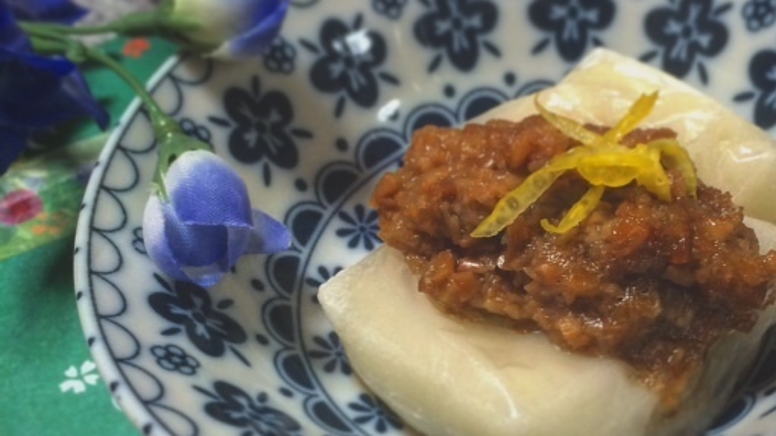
What distance separates the white mochi block at <550, 382> from the green flower stem at <105, 60>?
(a) 4.2 inches
(b) 0.5 inches
(c) 2.0 inches
(d) 1.0 inches
Answer:
a
Give me the width of the blue artificial flower at <205, 221>, please.
(a) 0.9 inches
(b) 0.4 inches
Answer:
a
I want to know how far the green flower stem at <105, 60> is from the camera.
(a) 11.0 inches
(b) 3.1 inches
(c) 5.8 inches
(d) 1.7 inches
Answer:
a
